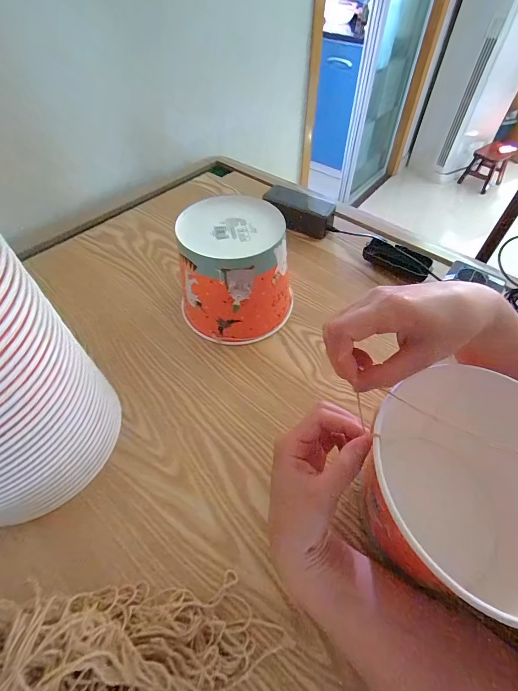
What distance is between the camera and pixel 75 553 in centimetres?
32.3

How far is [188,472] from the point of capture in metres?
0.358

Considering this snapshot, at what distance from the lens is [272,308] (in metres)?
0.423

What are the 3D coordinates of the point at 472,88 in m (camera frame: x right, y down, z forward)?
(1.317, -1.594, 1.782)

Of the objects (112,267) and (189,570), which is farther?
(112,267)

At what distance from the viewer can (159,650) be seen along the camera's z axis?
0.258m

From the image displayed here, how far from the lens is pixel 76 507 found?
34.4cm

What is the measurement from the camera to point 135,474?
35.9 centimetres

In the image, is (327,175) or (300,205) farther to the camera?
(327,175)

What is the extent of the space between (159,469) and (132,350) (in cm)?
16.2

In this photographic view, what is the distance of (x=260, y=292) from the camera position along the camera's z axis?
39.1 centimetres

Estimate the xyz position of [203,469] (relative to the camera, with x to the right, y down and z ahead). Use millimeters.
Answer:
(-55, 126, 358)

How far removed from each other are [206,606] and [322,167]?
8.112 ft

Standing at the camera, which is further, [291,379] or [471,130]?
[471,130]

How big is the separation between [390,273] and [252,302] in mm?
262

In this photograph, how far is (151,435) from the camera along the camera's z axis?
382mm

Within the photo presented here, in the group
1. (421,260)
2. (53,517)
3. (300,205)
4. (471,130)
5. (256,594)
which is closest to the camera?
(256,594)

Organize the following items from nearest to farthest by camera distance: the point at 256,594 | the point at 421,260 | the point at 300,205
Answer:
the point at 256,594, the point at 421,260, the point at 300,205

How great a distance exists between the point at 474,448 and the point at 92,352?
462mm

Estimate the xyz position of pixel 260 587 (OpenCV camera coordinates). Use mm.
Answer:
(3, 205, 303)

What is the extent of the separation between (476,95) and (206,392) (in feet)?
8.454

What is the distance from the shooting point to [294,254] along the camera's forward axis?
54.9 cm

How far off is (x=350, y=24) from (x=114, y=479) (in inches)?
99.47
